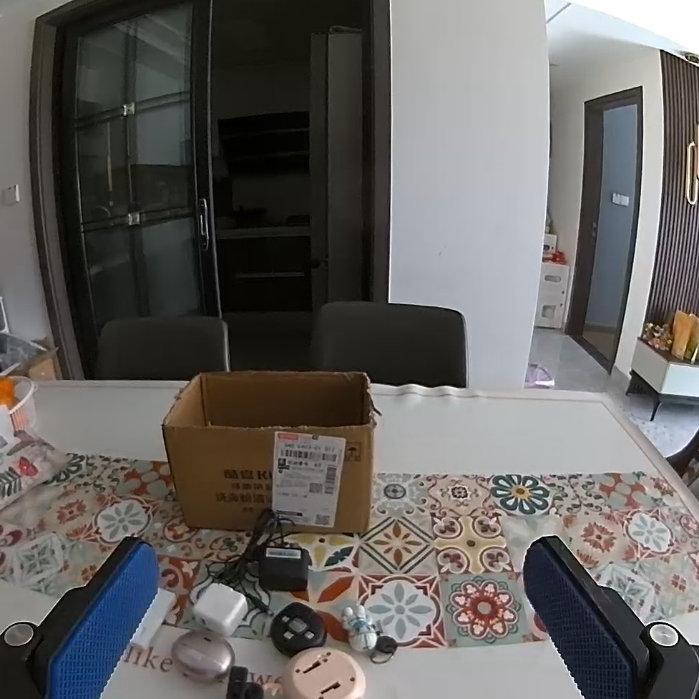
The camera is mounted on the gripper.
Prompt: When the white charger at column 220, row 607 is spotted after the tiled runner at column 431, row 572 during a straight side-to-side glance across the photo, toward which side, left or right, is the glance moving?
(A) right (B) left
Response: B

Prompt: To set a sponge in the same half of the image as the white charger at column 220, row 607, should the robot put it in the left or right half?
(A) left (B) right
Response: A

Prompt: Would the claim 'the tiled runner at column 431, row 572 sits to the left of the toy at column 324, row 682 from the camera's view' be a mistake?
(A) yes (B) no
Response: A

